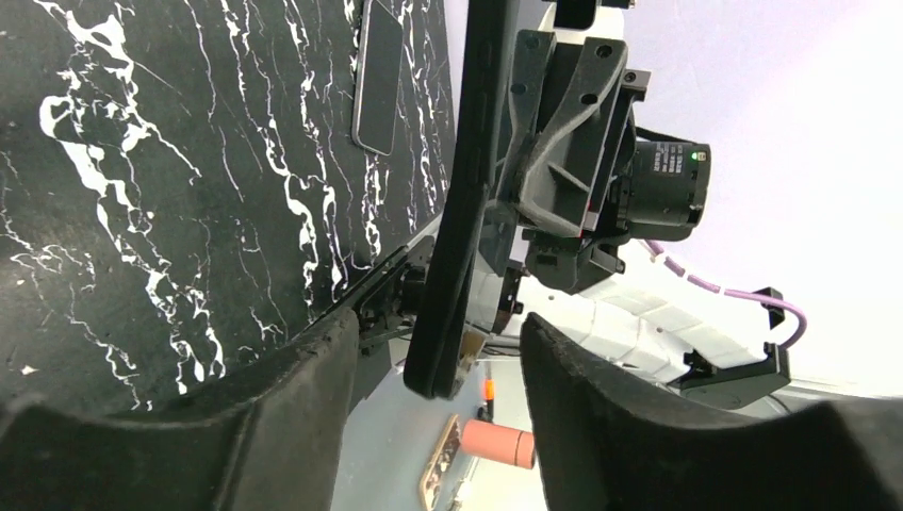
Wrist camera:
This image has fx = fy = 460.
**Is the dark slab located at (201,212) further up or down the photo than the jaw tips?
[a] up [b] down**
[a] up

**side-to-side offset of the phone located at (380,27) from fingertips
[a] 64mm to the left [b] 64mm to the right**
[a] 64mm to the left

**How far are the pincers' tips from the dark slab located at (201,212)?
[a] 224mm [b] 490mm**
[a] 224mm

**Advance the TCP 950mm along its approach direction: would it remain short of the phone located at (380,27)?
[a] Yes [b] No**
[b] No

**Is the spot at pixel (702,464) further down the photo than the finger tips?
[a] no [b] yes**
[b] yes

